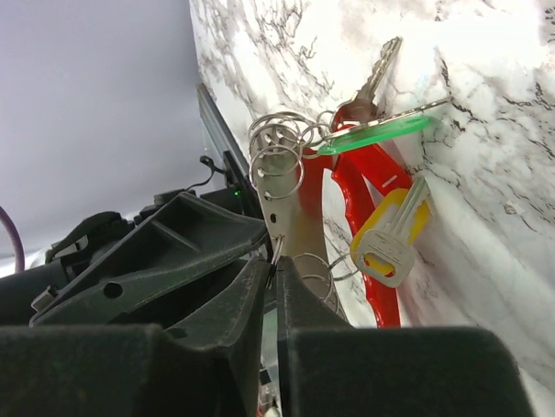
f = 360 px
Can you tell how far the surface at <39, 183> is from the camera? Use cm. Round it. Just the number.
71
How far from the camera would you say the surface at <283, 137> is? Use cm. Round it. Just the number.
16
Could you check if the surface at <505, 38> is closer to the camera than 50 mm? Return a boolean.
False
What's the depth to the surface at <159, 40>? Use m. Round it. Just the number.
0.62
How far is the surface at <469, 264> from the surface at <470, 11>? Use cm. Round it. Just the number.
10
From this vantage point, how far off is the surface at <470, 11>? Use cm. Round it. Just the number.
12
